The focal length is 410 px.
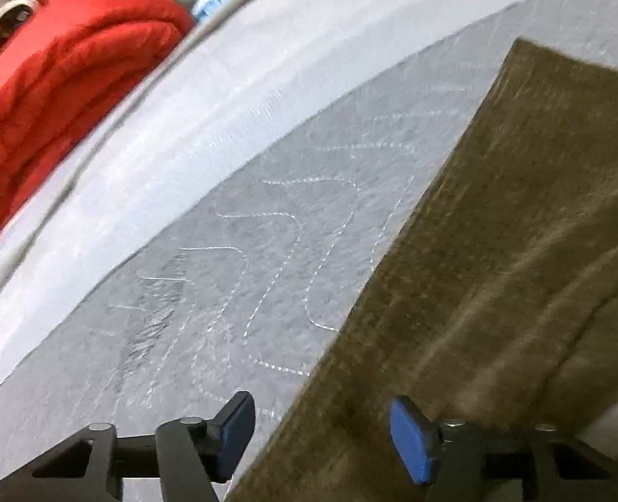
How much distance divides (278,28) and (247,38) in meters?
0.046

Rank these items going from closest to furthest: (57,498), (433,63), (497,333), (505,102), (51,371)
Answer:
1. (57,498)
2. (497,333)
3. (505,102)
4. (433,63)
5. (51,371)

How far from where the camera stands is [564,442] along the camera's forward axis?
72mm

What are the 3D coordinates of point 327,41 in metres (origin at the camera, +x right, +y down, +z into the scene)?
(0.017, -0.232, 0.413)

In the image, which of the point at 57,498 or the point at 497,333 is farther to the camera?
the point at 497,333

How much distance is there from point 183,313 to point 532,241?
276 mm

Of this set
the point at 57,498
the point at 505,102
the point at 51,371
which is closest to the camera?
the point at 57,498

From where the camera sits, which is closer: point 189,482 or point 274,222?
point 189,482

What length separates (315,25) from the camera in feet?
1.447

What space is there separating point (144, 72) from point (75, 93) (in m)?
0.114

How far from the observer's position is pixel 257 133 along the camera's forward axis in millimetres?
394

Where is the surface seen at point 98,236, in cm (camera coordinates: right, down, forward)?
(-26.0, -2.5, 46.5)

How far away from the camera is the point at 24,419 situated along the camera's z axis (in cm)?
40.6

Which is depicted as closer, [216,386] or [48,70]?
[216,386]

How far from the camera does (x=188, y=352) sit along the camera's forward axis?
319 millimetres

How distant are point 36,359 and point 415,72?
0.542 m

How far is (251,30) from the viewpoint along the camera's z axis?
1.653ft

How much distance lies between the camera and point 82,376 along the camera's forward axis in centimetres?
37.6

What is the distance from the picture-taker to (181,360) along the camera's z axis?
318 millimetres

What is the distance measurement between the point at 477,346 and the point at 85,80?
0.630 meters

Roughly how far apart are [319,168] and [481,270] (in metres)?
0.174

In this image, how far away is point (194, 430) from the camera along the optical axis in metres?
0.091

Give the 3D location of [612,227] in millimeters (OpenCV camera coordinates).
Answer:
(149, -18, 165)
